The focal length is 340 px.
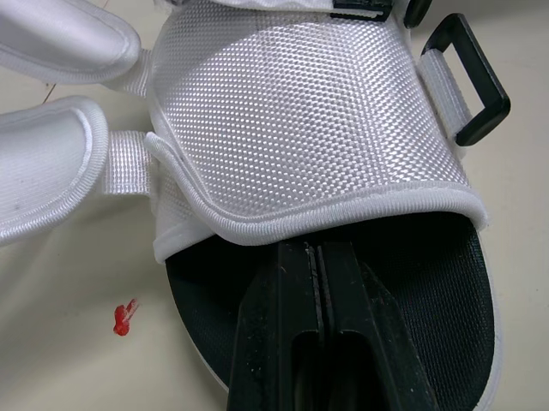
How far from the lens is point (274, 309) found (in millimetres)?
62

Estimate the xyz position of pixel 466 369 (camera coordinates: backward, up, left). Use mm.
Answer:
(-84, -41, -48)

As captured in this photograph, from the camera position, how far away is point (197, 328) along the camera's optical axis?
0.349ft

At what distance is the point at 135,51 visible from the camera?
0.385 feet

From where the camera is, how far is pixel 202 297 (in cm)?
11.0

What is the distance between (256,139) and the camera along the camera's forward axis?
87 mm

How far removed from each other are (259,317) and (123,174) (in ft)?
0.247

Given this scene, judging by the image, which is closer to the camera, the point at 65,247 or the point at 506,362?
the point at 506,362

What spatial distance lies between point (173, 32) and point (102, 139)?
0.043 meters

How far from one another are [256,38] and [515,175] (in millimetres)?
96

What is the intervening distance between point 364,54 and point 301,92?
0.87 inches

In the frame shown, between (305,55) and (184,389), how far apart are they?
10.6cm

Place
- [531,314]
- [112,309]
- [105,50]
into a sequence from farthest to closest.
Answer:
[112,309] → [105,50] → [531,314]

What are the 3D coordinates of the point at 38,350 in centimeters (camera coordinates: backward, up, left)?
(-13.3, -5.7, 9.4)

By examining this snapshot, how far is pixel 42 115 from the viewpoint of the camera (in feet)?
0.356

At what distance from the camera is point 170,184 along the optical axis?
11.2 cm

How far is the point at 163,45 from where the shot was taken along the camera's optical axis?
0.376 feet

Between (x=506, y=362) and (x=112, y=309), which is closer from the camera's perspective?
(x=506, y=362)

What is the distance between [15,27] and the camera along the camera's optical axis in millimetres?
94

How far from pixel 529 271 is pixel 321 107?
75 millimetres

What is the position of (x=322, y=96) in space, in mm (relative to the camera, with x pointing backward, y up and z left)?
(-87, 28, -12)

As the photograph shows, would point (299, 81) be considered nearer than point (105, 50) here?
Yes

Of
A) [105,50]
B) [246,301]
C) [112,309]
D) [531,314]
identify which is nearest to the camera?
[246,301]
